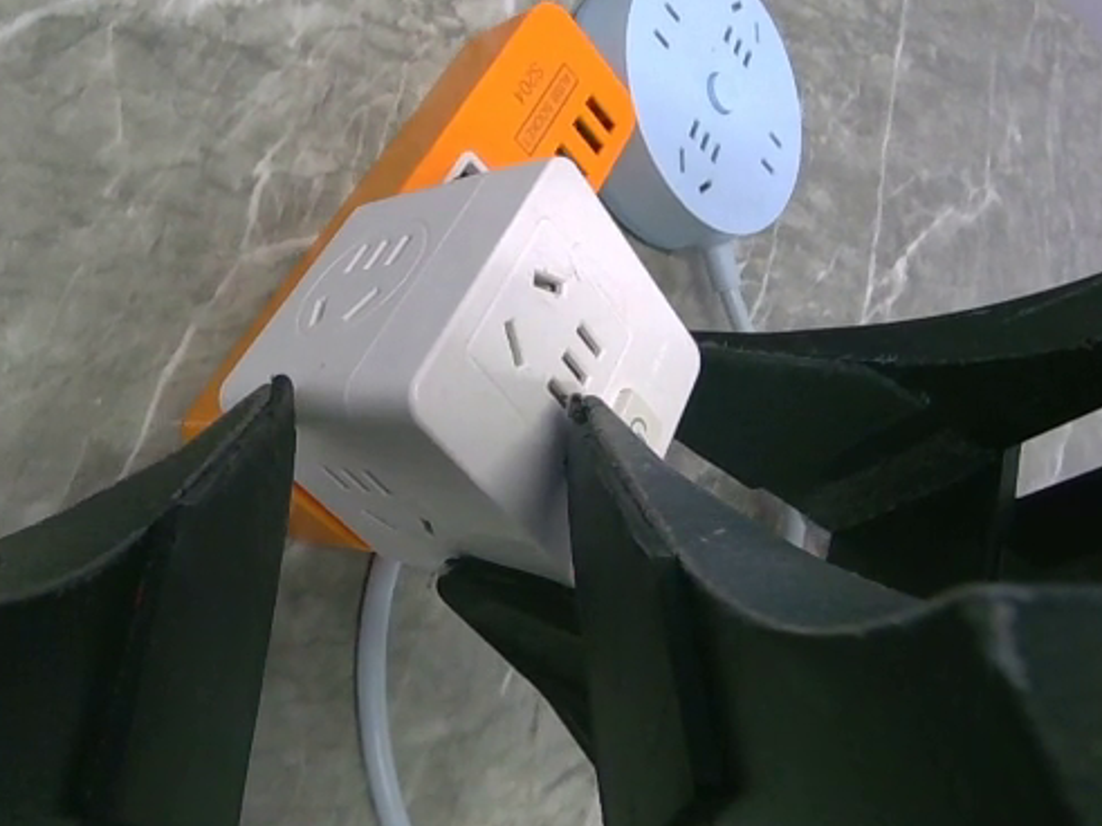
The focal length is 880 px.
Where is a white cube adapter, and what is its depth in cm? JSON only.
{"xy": [481, 299], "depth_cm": 13.9}
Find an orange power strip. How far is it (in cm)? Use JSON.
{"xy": [526, 93], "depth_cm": 23.5}
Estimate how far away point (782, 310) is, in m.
0.36
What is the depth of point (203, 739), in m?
0.09
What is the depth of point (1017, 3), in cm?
58.8
